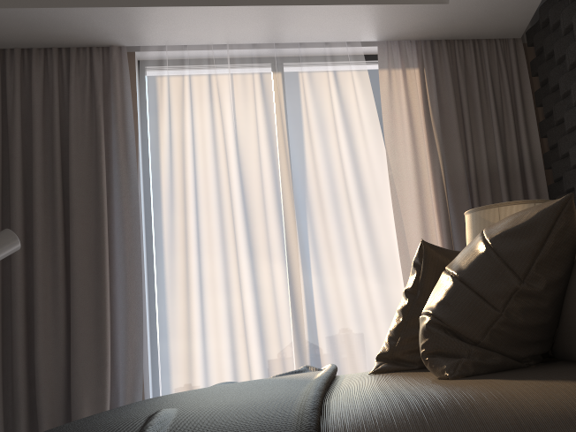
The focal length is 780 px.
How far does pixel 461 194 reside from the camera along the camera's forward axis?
4.62 meters

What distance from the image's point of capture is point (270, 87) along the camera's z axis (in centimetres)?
468

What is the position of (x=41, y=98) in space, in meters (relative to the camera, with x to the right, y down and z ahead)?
(-1.35, -0.66, 4.55)

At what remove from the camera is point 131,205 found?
14.7ft

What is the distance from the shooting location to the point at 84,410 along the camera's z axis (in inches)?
163

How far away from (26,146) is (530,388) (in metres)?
3.72

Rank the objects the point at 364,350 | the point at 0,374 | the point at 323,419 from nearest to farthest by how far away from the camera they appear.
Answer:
the point at 323,419
the point at 0,374
the point at 364,350

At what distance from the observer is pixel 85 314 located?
429cm

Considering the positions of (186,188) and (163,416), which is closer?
(163,416)

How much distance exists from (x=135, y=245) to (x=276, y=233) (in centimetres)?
78

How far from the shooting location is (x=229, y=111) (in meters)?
4.72

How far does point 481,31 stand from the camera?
4.69 m

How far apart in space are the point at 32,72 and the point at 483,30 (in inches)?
104

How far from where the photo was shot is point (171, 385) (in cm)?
439

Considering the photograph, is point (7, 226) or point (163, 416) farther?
point (7, 226)

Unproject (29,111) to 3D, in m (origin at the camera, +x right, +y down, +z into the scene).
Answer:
(-1.43, -0.59, 4.59)

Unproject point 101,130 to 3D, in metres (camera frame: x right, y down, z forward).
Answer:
(-1.02, -0.48, 4.51)

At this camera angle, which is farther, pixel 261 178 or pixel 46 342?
pixel 261 178

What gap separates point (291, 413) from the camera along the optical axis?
4.61ft

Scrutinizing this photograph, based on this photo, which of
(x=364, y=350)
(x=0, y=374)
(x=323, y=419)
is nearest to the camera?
(x=323, y=419)

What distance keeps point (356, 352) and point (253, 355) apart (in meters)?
0.59

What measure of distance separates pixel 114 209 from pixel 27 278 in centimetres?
56

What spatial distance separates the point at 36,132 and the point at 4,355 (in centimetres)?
119
